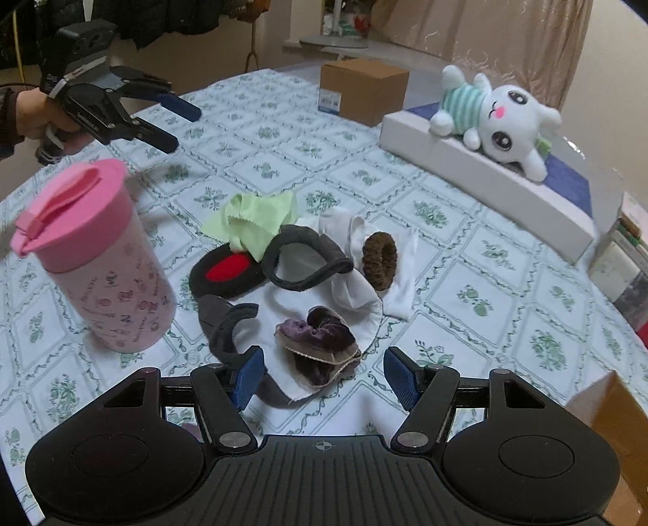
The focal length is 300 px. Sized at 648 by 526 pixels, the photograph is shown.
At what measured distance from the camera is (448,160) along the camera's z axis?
372 mm

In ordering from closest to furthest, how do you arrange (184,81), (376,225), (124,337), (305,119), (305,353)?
1. (305,353)
2. (124,337)
3. (376,225)
4. (305,119)
5. (184,81)

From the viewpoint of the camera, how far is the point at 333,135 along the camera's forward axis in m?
0.453

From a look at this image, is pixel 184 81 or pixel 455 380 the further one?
pixel 184 81

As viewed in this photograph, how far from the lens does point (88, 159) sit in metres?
0.394

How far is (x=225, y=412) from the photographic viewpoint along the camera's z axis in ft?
0.221

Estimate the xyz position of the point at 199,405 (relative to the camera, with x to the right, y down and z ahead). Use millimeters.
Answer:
(-33, 34, 73)

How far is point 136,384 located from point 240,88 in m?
0.712

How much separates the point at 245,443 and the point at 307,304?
19.8cm

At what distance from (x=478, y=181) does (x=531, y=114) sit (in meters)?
0.129

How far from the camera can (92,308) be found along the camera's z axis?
164mm

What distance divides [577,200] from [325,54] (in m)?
1.420

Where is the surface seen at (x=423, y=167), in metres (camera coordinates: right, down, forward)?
(0.148, -0.162, 0.405)

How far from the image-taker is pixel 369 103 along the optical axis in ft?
1.517

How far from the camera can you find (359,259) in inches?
9.73

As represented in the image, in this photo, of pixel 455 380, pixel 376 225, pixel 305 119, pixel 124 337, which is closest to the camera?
pixel 455 380

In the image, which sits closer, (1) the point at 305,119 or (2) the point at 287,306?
(2) the point at 287,306

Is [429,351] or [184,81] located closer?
[429,351]

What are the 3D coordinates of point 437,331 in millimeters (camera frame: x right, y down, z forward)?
(97, 44, 242)

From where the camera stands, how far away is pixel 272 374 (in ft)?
0.645

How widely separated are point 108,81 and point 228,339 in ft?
0.938

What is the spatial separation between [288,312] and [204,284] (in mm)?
76

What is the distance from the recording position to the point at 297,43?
1290 millimetres
